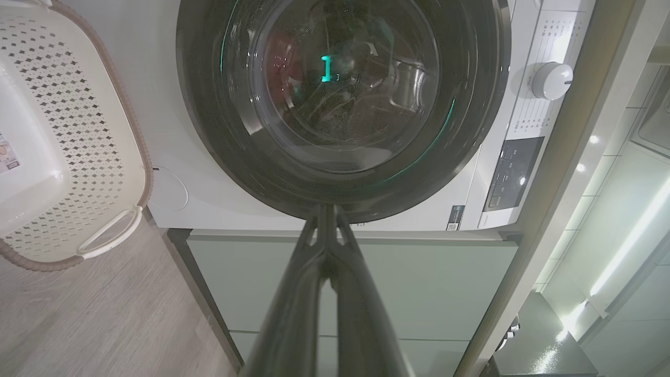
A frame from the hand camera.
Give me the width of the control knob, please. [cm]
It's about 5.6 centimeters across.

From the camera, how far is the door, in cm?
I'd estimate 38.9 centimeters.

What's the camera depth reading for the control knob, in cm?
The control knob sits about 37.9 centimeters away.

